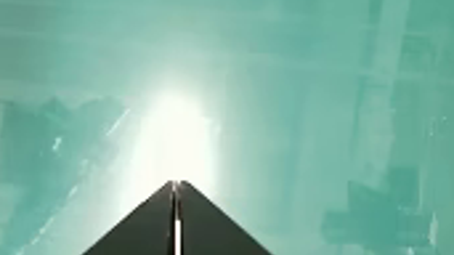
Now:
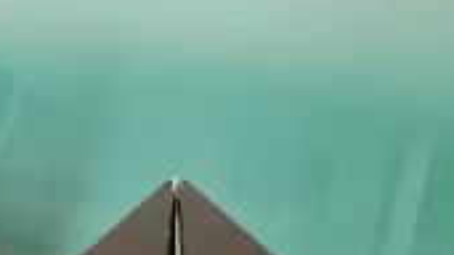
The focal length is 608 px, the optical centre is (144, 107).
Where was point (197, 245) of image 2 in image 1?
on the gripper
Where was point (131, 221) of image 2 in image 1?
on the gripper
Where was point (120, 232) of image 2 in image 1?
on the gripper
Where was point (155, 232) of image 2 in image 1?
on the gripper
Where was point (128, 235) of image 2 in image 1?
on the gripper
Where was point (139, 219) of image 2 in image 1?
on the gripper
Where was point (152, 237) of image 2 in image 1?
on the gripper
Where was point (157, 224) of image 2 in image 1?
on the gripper
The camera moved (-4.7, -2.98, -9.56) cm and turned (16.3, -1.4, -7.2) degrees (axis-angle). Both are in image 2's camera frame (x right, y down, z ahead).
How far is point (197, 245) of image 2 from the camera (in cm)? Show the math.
Match in image 1: it moves with the camera, so can't triangulate
Depth by eye ≈ 12.8 cm
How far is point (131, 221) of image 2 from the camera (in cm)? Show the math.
Match in image 1: it moves with the camera, so can't triangulate
Depth by eye ≈ 13.5 cm
